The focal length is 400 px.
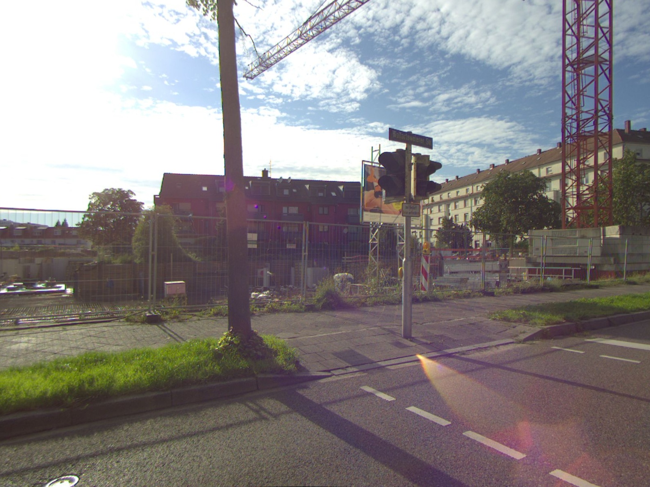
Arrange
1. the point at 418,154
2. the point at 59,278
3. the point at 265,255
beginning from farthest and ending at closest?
the point at 59,278, the point at 265,255, the point at 418,154

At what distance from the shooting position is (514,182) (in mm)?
43413

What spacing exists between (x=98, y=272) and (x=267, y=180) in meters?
31.0

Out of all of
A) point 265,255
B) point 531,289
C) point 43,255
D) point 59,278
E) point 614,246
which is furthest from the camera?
point 43,255

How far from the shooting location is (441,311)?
914 centimetres

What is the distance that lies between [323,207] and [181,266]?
29.6m

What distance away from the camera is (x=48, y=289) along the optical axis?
41485 millimetres

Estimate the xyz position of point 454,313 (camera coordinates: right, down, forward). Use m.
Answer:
(2.83, 1.47, 8.91)

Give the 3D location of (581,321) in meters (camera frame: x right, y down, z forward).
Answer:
(5.48, 1.60, 8.89)

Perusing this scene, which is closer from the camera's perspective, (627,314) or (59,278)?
(627,314)

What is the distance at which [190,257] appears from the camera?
4266 centimetres

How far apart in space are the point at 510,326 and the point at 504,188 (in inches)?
1595

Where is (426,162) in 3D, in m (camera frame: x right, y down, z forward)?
(1.68, -1.29, 6.76)

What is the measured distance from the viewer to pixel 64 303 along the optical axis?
30868mm

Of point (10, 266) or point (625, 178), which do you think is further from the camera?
point (10, 266)

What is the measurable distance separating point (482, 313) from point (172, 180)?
59369 millimetres

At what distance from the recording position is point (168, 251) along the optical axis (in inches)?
1659

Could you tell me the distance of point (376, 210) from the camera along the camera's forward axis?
14.3 m

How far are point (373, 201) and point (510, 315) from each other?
6630 mm

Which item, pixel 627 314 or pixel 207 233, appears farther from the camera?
pixel 207 233

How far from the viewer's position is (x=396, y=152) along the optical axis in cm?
672

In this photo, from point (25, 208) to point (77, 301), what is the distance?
2879 centimetres

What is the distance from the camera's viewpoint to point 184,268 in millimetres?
41494
